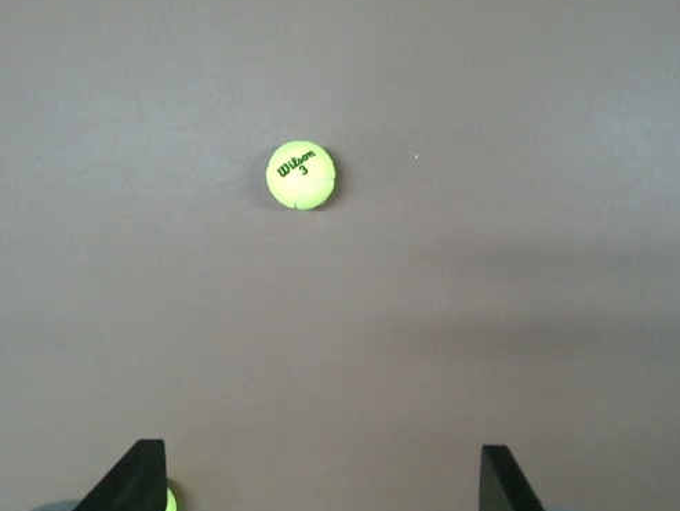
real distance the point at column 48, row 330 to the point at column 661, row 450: 29 in.
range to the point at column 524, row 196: 23 in.
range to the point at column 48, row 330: 24 in.
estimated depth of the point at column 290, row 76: 22 in.
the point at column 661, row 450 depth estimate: 24 in.
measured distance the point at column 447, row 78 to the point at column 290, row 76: 7 in.
